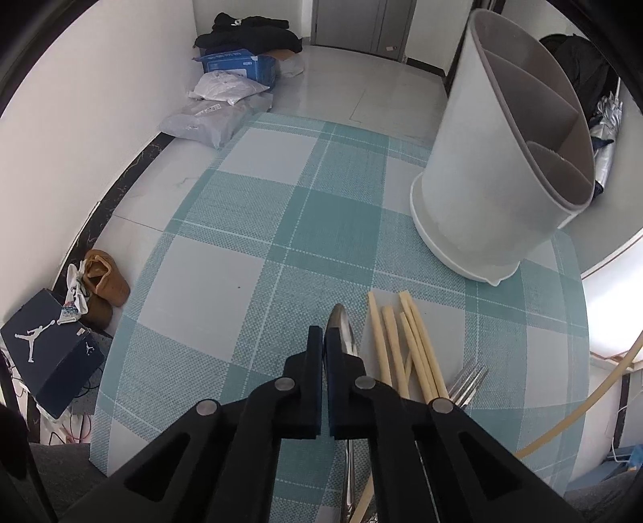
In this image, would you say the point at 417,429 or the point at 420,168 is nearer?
the point at 417,429

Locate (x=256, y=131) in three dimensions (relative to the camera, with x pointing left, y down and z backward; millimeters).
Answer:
(66, -147, -218)

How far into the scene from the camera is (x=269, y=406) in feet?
0.222

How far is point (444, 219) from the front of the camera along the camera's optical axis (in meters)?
0.144

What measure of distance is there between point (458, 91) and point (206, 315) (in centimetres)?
19.8

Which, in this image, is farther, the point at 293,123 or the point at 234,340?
the point at 293,123

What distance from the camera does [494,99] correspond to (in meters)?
0.067

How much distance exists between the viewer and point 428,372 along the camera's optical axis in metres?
0.127

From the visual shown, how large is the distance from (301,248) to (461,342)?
0.417 feet

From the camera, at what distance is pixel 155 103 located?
0.627m

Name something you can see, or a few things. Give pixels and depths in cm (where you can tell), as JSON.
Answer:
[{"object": "spoon", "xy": [342, 326]}, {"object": "fork", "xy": [468, 382], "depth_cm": 13.3}]

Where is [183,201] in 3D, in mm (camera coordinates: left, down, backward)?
(112, -60, -173)

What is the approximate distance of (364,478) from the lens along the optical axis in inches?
4.16

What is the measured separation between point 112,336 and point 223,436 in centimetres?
71.2

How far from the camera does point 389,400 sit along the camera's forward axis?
70mm

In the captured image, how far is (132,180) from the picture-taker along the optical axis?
699 mm

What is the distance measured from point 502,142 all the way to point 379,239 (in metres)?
0.110

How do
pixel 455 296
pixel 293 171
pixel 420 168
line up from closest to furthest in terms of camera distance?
pixel 455 296 → pixel 293 171 → pixel 420 168
